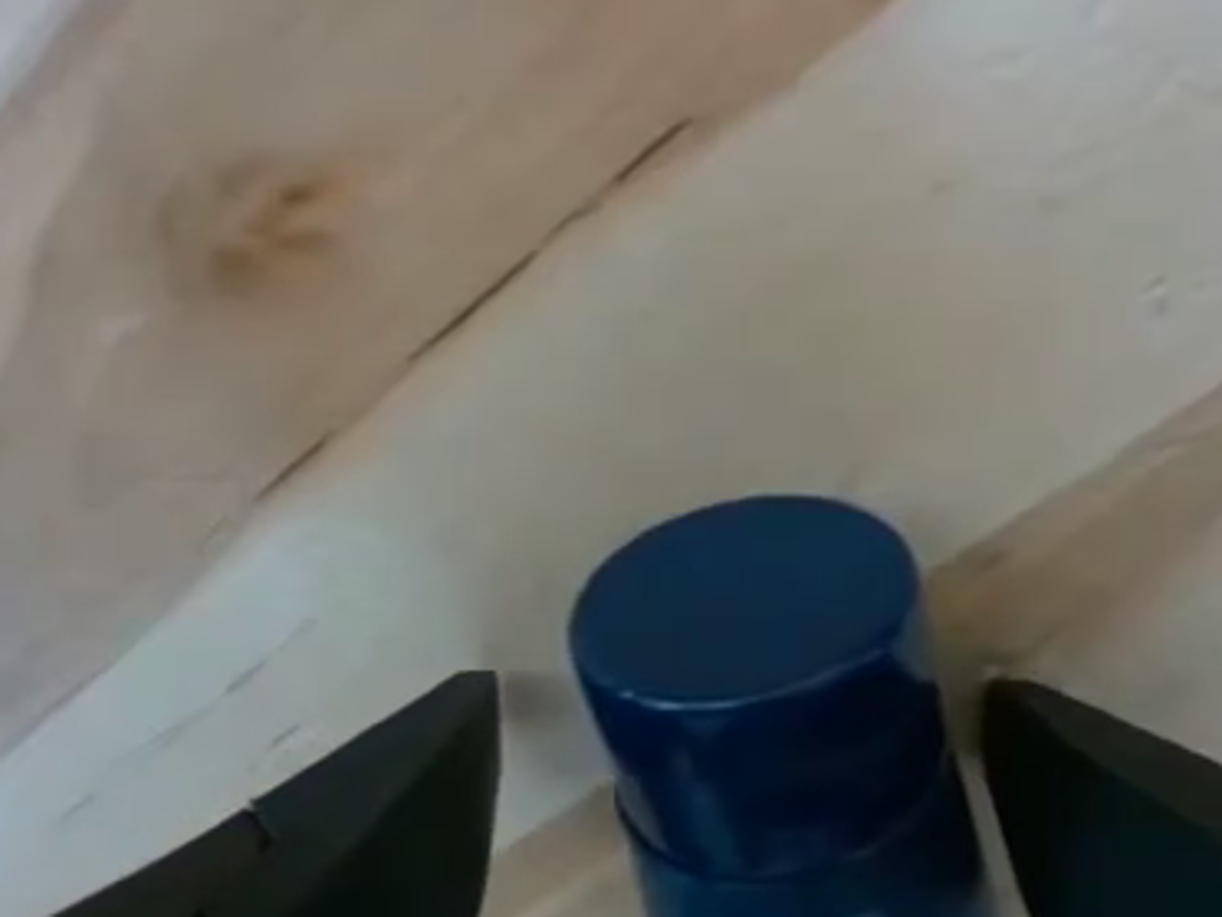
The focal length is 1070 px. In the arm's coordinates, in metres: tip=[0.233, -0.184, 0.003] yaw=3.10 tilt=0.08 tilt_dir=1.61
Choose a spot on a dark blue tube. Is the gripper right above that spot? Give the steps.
Dark blue tube: pixel (790, 823)
Going straight down, the gripper lands at: (748, 722)
Gap right in the picture ≈ 0.001 m
Gap up in the picture ≈ 0.005 m (as if seen from straight overhead; perspective puts the point's pixel below the landing spot)
Picture right, in the arm's axes = (cos(yaw), sin(yaw)) = (cos(3.10), sin(3.10)) = (-0.999, 0.042)
Picture up, in the arm's axes = (-sin(yaw), cos(yaw)) = (-0.042, -0.999)
Move = gap right × picture right + gap up × picture up = 0.001 × (-0.999, 0.042) + 0.005 × (-0.042, -0.999) = (-0.001, -0.005) m
New position = tip + move = (0.233, -0.184) + (-0.001, -0.005) = (0.232, -0.189) m
Distance to move = √((-0.001)² + (-0.005)²) = 0.005 m
Lined up (within 0.02 m)? 0.005 < 0.02, so yes
